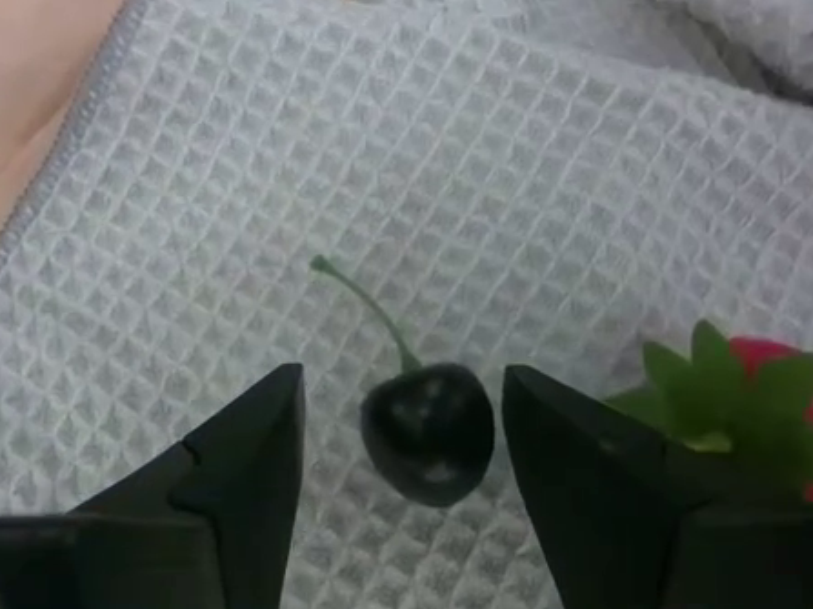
(1) If this image were rotated 180 degrees, which side of the red strawberry at (775, 417) would the gripper be on, right or left?
Solution: right
(2) To push the red strawberry at (775, 417) off the nearer of the photo's left and right edges, which side of it do I poke, right or left?
Solution: left
